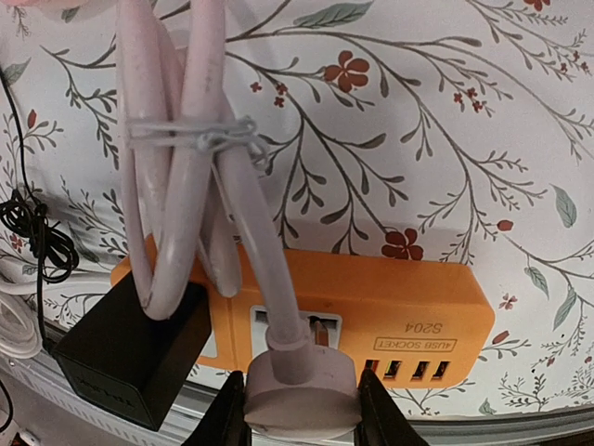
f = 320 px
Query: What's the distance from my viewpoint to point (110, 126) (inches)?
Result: ~4.8in.
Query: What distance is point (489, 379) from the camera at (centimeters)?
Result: ~15.7cm.
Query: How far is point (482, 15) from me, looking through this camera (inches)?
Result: ~3.4in.
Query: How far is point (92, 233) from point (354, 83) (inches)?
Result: ~5.9in.
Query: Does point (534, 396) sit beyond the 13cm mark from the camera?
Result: Yes.
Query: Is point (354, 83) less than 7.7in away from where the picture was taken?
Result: Yes.
